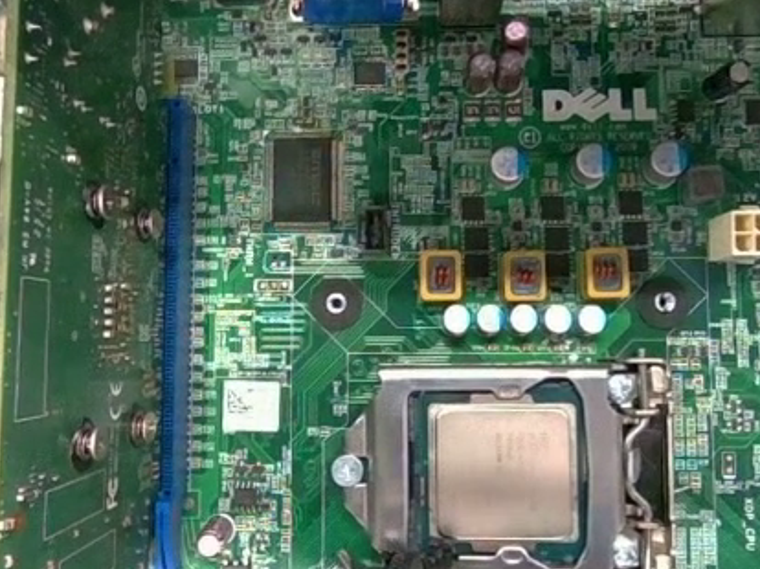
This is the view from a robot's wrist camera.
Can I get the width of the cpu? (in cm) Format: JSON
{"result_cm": 3.2}
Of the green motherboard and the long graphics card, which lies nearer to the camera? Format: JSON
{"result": "long graphics card"}
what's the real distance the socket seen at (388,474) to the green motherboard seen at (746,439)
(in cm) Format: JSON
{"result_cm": 8.0}
